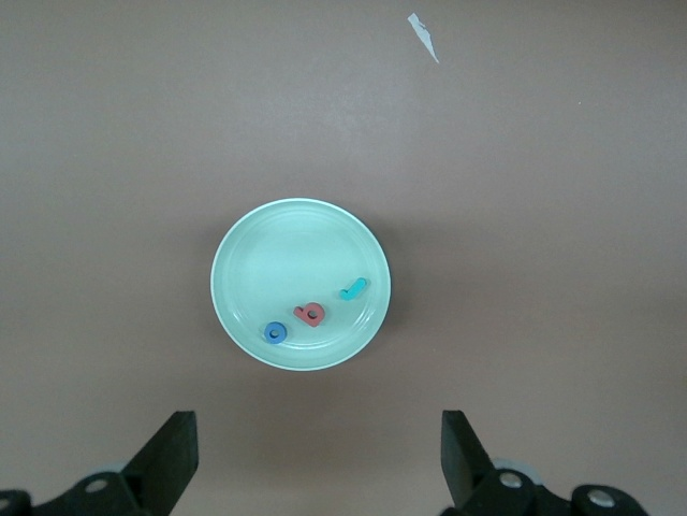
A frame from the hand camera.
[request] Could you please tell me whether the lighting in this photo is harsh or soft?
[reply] The lighting is fairly soft, with only faint, blurry shadows.
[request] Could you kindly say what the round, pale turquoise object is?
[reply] A plate
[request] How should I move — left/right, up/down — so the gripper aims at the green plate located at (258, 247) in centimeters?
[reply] left 9.0 cm / up 5.2 cm
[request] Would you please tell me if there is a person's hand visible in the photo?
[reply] No, there is no person's hand in view.
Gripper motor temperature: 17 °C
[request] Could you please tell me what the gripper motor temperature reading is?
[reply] 17 °C
